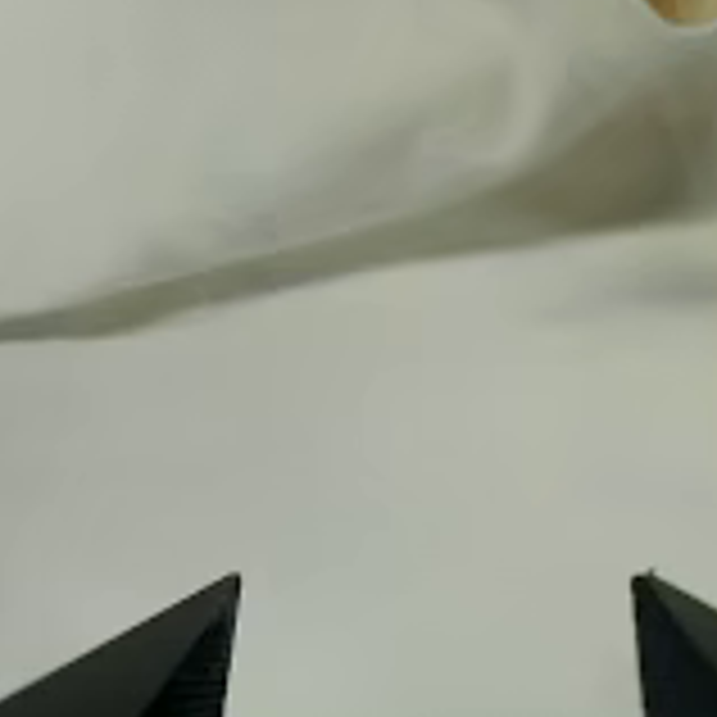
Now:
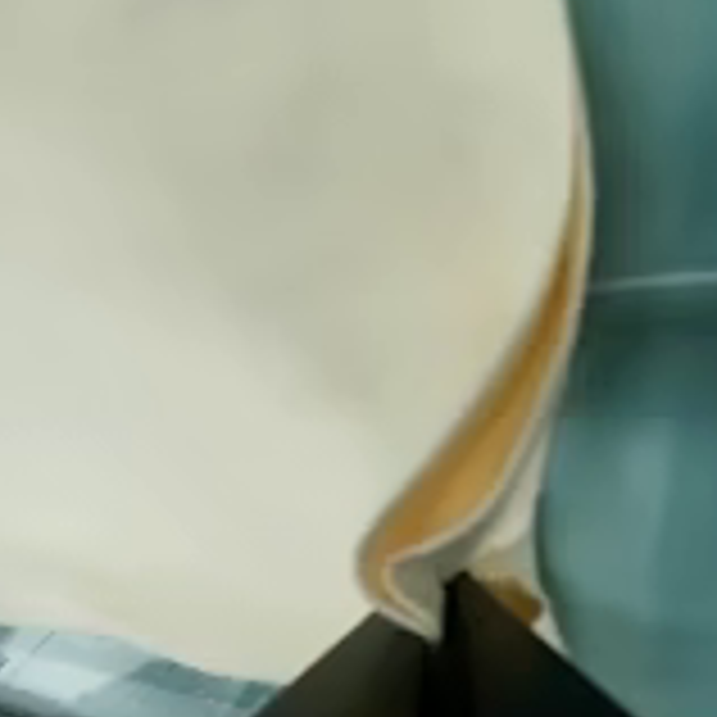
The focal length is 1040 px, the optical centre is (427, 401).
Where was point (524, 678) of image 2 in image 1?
on the gripper
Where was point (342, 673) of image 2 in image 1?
on the gripper
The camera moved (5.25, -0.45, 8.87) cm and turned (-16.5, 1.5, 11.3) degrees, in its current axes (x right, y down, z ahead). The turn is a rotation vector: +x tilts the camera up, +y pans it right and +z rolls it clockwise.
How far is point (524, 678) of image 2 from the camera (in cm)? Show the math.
Same point in image 1: it moves with the camera, so can't triangulate
Depth ≈ 14.4 cm
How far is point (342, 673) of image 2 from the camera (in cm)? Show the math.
Same point in image 1: it moves with the camera, so can't triangulate
Depth ≈ 14.6 cm
